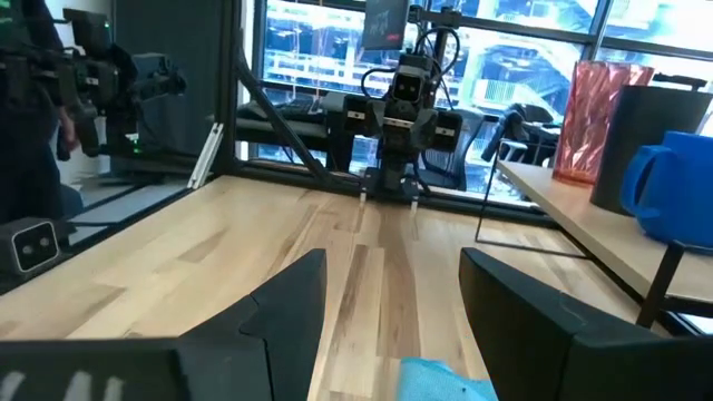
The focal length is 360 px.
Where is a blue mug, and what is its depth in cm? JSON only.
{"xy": [672, 211], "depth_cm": 29.7}
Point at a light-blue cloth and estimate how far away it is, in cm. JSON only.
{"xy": [429, 382], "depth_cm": 30.1}
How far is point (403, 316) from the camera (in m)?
0.403
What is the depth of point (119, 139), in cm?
78.3
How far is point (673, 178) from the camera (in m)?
0.291
